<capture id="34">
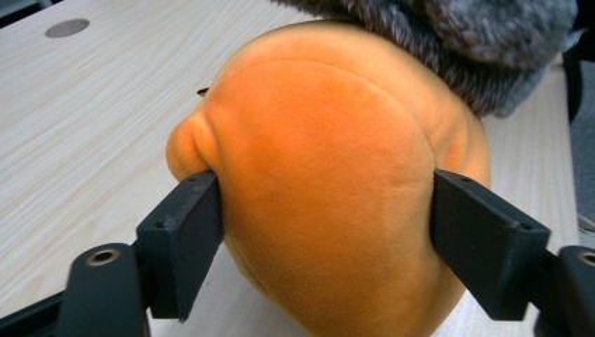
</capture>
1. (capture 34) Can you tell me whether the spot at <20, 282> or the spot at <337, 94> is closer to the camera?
the spot at <337, 94>
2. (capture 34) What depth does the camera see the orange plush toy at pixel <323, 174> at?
7.8 centimetres
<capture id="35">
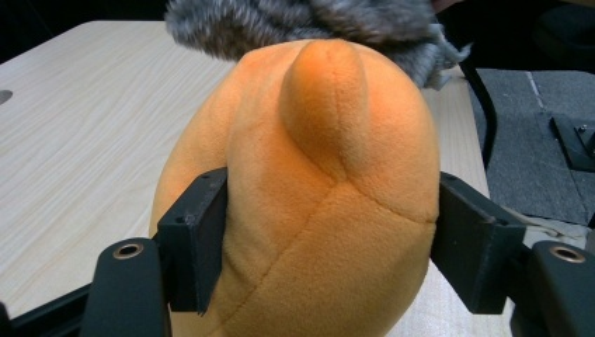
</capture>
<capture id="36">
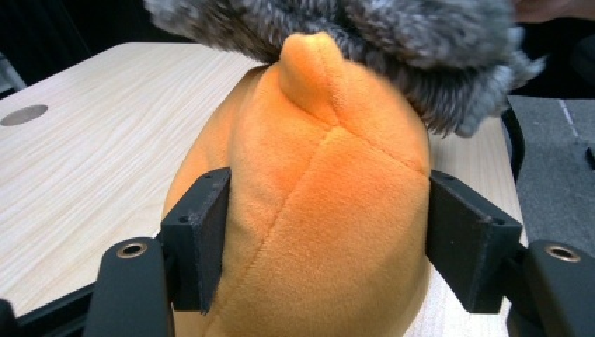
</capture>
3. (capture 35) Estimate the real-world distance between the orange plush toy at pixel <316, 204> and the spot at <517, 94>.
168.4 centimetres
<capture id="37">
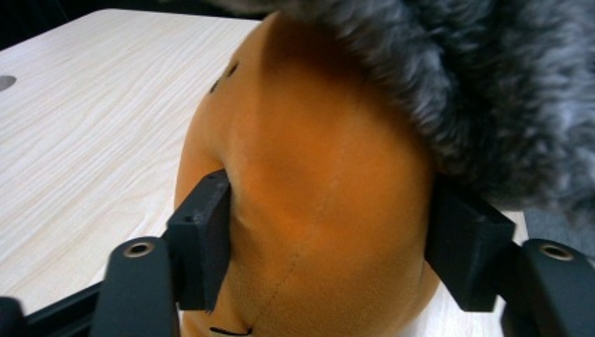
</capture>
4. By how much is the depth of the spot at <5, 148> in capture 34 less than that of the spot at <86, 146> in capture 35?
3.8 centimetres
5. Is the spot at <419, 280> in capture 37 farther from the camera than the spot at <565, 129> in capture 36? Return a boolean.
false
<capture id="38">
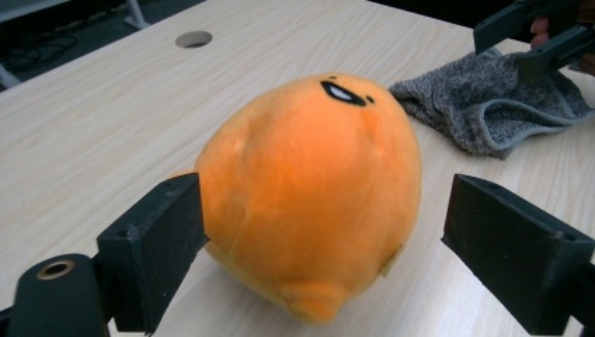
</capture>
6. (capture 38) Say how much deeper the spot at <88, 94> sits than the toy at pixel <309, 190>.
23.7 centimetres
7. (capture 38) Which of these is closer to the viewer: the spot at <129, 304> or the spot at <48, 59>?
the spot at <129, 304>
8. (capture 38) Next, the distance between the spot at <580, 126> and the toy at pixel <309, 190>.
33.6 centimetres
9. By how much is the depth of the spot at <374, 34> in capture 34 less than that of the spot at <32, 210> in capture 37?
10.2 centimetres
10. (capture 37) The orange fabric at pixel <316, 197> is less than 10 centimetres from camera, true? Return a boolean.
true
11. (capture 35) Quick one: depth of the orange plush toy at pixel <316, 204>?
6.9 centimetres
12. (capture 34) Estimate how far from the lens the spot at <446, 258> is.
8.3 centimetres
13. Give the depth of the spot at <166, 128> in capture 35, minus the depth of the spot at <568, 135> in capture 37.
21.4 centimetres
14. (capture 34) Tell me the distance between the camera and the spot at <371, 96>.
7.7 centimetres
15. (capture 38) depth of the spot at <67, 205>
24.2 centimetres
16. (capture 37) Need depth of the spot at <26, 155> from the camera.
24.7 centimetres
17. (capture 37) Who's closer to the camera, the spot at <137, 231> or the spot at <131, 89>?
the spot at <137, 231>
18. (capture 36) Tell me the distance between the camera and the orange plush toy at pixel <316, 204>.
7.7 centimetres
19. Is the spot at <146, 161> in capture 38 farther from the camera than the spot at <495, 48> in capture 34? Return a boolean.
true
